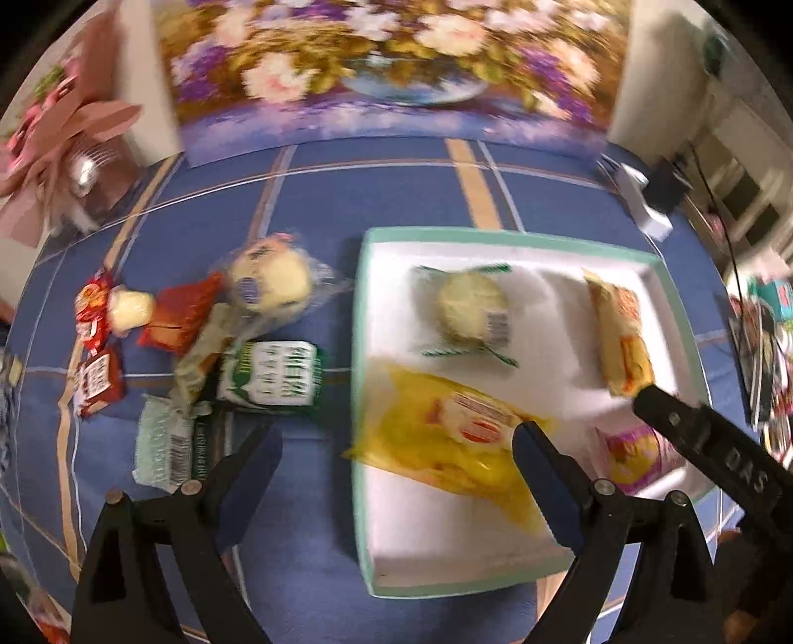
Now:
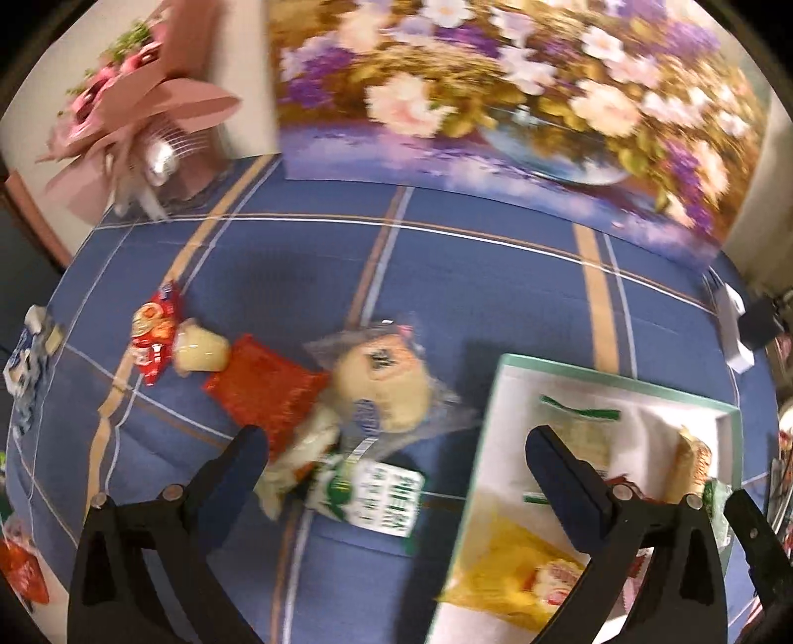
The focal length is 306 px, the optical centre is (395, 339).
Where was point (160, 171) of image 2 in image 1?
[84, 182]
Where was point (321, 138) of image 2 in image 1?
[213, 124]
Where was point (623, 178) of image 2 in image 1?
[483, 88]
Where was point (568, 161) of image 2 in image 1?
[425, 86]
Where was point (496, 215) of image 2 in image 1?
[370, 146]
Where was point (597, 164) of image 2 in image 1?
[454, 82]
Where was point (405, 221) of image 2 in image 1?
[289, 169]
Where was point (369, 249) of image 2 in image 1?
[259, 196]
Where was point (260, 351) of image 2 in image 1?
[176, 290]
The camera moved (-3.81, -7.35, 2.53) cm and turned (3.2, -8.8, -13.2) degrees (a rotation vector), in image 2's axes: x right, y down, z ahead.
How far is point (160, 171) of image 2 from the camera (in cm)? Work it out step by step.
Match in image 1: (84, 182)
Lens distortion: too large to triangulate
Depth ≈ 20.7 cm
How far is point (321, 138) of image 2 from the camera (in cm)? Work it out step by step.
Match in image 1: (213, 124)
Lens distortion: too large to triangulate
Depth ≈ 28.4 cm
